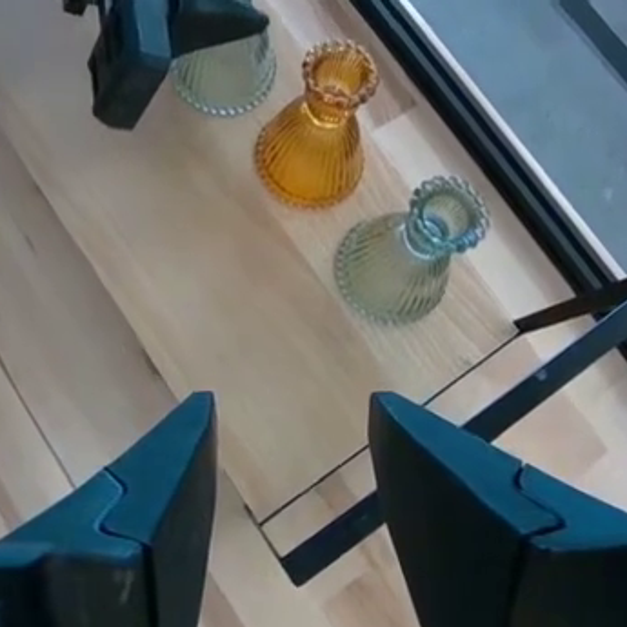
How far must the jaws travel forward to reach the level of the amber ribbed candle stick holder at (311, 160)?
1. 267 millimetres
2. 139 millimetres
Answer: 1
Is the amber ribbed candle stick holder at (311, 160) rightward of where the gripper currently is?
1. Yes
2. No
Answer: 1
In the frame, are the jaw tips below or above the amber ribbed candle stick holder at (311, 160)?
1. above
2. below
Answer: 2
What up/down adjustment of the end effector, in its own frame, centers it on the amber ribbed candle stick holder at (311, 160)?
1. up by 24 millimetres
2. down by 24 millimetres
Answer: 1
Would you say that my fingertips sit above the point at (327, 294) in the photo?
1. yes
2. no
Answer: 2
